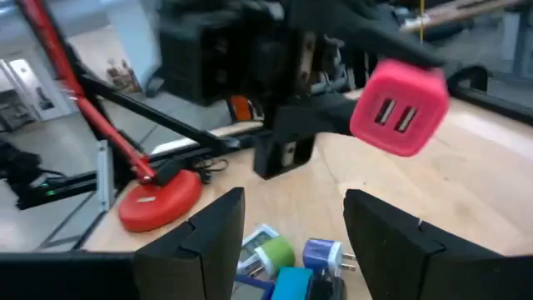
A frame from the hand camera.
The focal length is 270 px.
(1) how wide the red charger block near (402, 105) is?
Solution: Edge to edge, the red charger block near (402, 105) spans 3.2 cm.
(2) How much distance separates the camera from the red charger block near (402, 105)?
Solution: The red charger block near (402, 105) has a depth from the camera of 10.9 cm.
